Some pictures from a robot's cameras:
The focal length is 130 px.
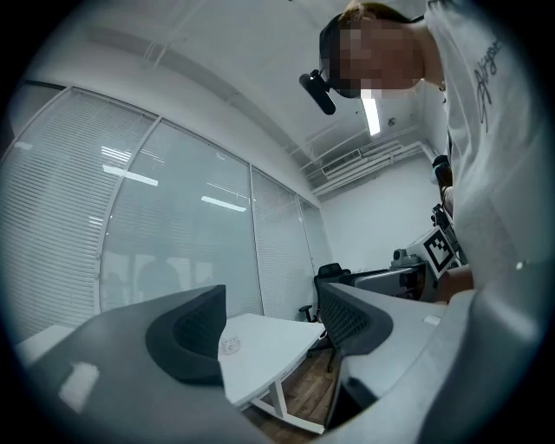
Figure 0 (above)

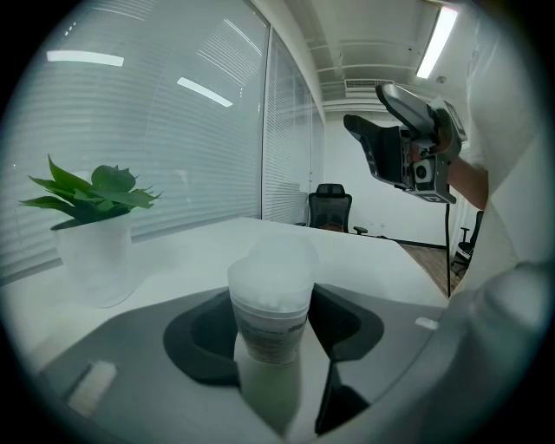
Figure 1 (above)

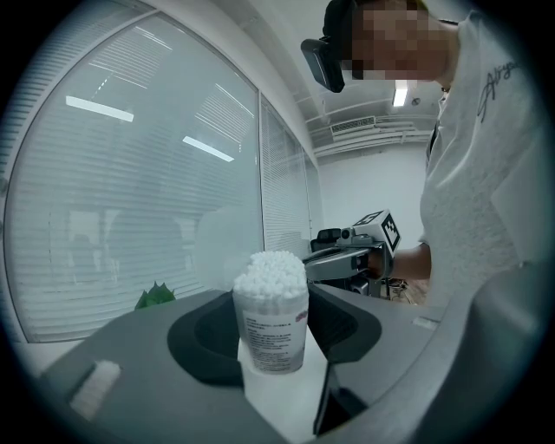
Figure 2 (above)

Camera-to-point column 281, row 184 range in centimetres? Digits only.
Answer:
107
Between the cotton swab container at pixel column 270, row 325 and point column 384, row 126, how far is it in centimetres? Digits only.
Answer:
333
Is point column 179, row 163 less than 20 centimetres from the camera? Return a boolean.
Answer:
false
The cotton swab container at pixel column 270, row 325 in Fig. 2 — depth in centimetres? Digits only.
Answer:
6
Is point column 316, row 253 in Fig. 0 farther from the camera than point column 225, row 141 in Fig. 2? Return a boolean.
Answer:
true
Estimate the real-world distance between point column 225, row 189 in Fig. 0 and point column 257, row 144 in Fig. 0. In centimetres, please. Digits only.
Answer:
110
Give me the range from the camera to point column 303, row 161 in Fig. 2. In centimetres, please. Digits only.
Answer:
179
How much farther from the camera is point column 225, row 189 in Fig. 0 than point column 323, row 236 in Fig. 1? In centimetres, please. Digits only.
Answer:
72
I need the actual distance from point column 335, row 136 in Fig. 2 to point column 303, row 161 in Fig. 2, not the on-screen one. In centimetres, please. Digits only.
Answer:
109
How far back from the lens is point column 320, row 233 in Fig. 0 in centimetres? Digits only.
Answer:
249
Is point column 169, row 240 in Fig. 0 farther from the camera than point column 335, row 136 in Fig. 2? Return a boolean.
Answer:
false
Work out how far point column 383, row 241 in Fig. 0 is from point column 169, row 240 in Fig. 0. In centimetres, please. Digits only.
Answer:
317
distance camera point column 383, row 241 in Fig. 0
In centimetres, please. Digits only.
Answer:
218
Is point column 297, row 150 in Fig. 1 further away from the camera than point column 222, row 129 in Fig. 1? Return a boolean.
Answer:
true
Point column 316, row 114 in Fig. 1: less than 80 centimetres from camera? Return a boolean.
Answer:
false
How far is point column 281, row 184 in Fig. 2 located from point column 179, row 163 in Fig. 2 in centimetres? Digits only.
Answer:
79
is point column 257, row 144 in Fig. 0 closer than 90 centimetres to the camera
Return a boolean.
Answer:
false
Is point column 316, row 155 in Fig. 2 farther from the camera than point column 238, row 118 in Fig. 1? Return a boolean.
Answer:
true
